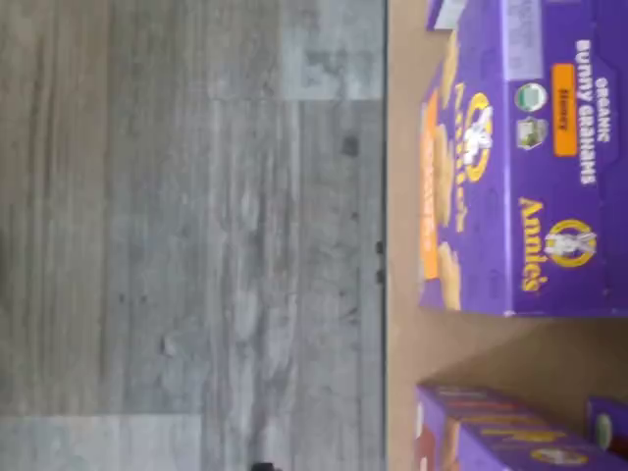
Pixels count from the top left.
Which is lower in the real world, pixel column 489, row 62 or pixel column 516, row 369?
Pixel column 516, row 369.
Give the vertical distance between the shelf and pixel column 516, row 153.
20.0 centimetres.
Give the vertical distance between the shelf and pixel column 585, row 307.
20.2 centimetres.
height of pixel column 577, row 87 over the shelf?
20.0 centimetres.
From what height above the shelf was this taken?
40.3 centimetres.
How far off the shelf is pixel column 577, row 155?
20.1 centimetres.
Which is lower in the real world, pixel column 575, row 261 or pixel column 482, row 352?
Pixel column 482, row 352.
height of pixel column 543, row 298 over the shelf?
20.1 centimetres.
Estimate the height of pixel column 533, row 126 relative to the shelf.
20.0 centimetres.
